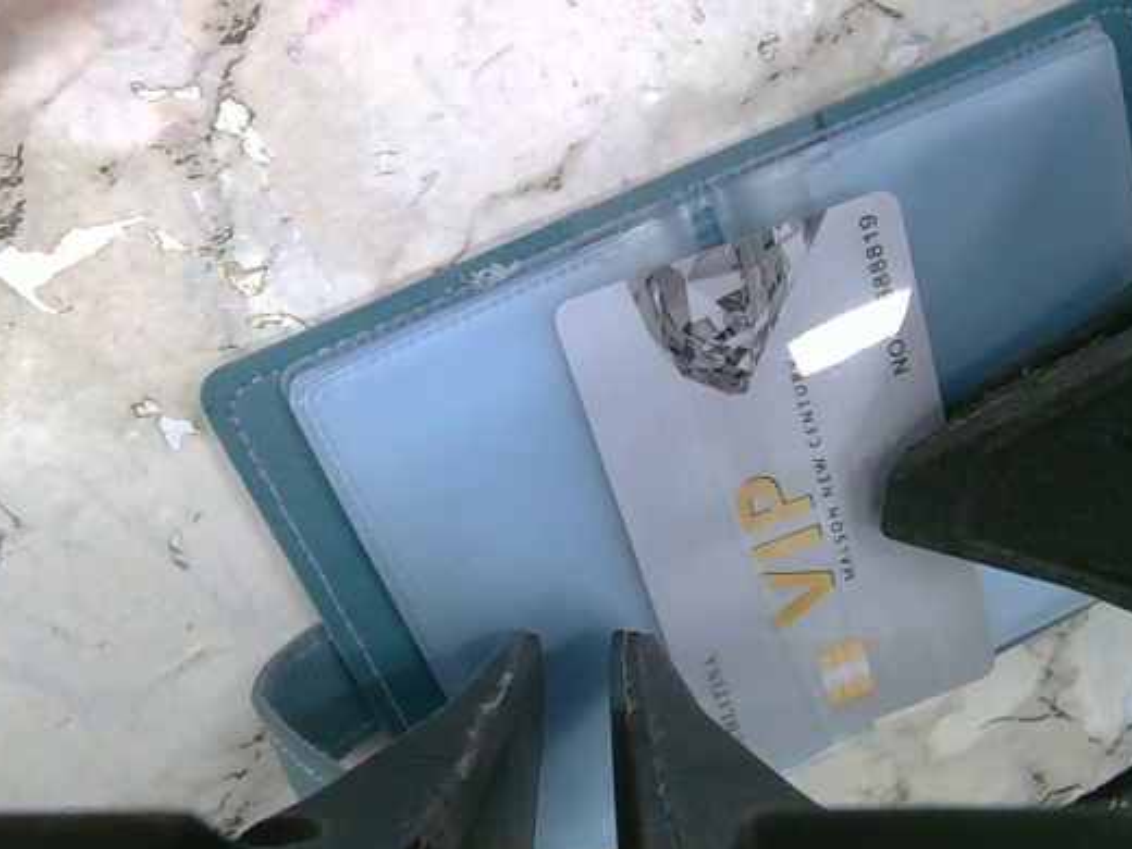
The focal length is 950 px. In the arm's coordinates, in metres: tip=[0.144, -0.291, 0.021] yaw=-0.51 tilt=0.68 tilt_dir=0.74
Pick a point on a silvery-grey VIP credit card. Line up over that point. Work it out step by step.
Silvery-grey VIP credit card: pixel (749, 358)
Going straight down, the gripper lands at: (576, 645)
Error right in the picture ≈ 0.026 m
Error up in the picture ≈ 0.046 m
Picture right, in the arm's axes = (cos(yaw), sin(yaw)) = (cos(-0.51), sin(-0.51)) = (0.873, -0.488)
Picture up, in the arm's axes = (-sin(yaw), cos(yaw)) = (0.488, 0.873)
Move = error right · picture right + error up · picture up = 0.026 · (0.873, -0.488) + 0.046 · (0.488, 0.873) = (0.045, 0.027) m
New position = tip + move = (0.144, -0.291) + (0.045, 0.027) = (0.189, -0.264) m
Length of the move = √(0.045² + 0.027²) = 0.052 m
Lined up already (within 0.02 m)? 0.052 ≥ 0.02, so no
